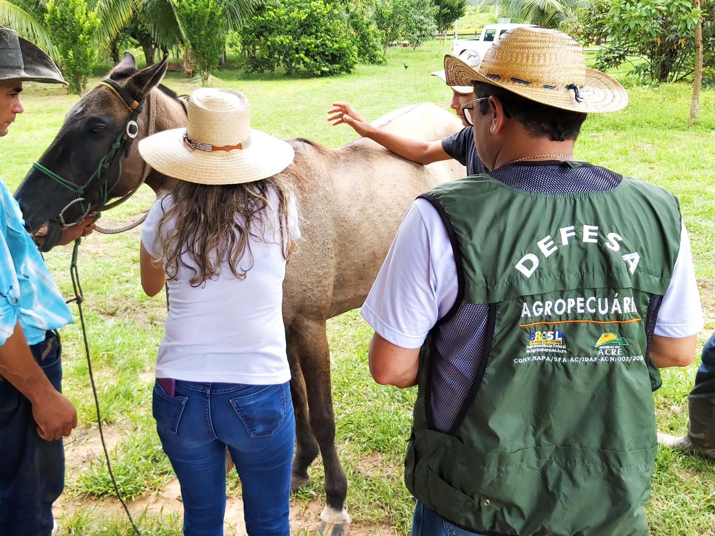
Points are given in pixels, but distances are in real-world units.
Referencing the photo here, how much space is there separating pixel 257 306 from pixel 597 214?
3.54 feet

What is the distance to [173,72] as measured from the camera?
24584 mm

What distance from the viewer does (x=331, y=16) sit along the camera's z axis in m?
24.7

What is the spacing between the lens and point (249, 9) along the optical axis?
2379 cm

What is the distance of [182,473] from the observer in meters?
2.23

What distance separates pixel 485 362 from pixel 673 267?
56cm

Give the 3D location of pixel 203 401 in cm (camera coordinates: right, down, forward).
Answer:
(-51, 44, 216)

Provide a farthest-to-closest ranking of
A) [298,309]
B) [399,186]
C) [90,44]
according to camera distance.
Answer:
[90,44] → [399,186] → [298,309]

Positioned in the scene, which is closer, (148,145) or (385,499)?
(148,145)

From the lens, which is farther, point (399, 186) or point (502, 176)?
point (399, 186)

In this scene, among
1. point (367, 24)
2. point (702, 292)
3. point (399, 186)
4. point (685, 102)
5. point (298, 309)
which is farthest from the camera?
point (367, 24)

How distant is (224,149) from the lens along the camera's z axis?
224 centimetres

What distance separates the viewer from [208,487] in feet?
7.44

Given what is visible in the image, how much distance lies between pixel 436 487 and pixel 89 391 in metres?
3.67

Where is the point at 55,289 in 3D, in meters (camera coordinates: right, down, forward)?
(-1.21, 0.09, 2.55)

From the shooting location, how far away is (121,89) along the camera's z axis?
3.44 metres

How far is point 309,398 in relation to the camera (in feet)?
11.7

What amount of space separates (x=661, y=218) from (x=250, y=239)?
1.18m

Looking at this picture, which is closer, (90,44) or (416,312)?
(416,312)

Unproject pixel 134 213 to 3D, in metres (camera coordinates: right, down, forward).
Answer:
(-2.99, -0.73, 8.60)

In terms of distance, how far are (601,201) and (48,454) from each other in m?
2.25

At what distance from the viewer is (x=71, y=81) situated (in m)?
18.1

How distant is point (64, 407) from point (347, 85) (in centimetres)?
1998
